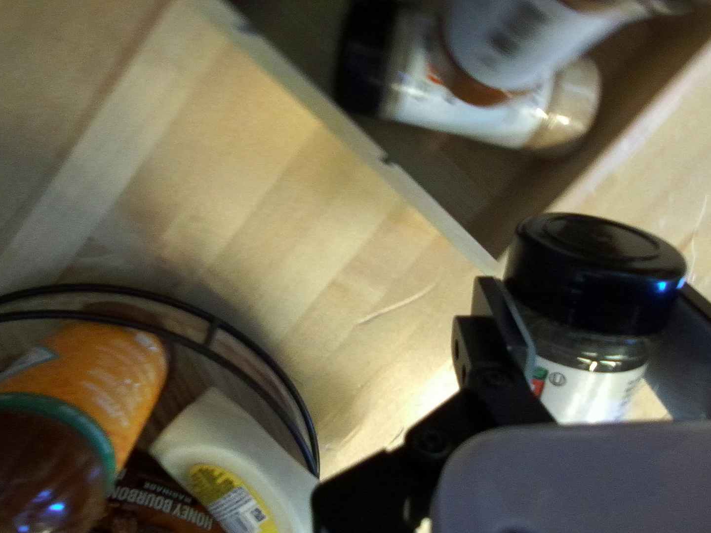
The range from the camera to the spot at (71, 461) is one hundred sixty-four millimetres.
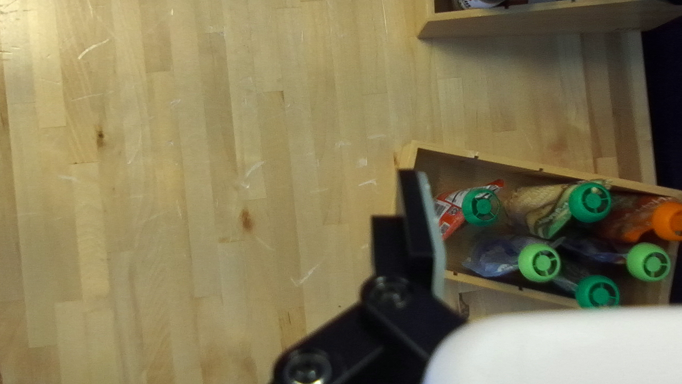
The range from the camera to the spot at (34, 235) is five hundred eighty-one millimetres.
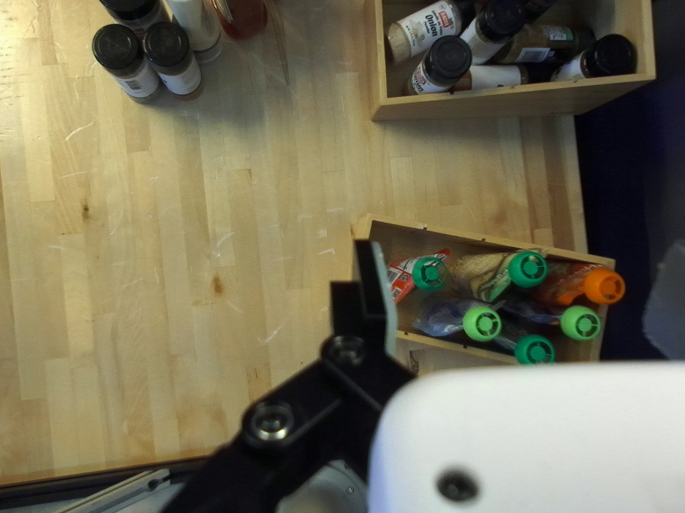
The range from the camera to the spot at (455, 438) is eighty millimetres.
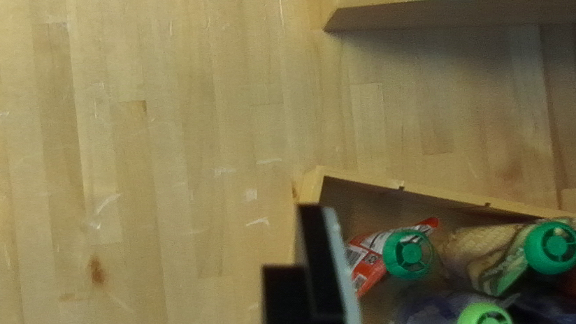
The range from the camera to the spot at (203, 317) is five hundred eighty-five millimetres.
